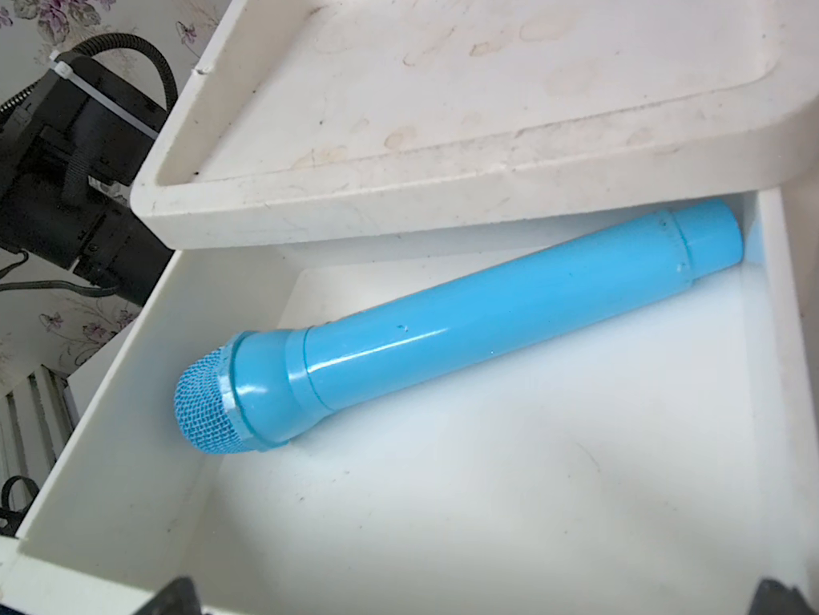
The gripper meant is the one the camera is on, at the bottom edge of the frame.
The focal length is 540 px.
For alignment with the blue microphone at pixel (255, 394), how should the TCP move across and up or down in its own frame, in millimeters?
left 84 millimeters, down 36 millimeters
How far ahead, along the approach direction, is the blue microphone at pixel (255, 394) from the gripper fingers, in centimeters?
11.1 centimeters
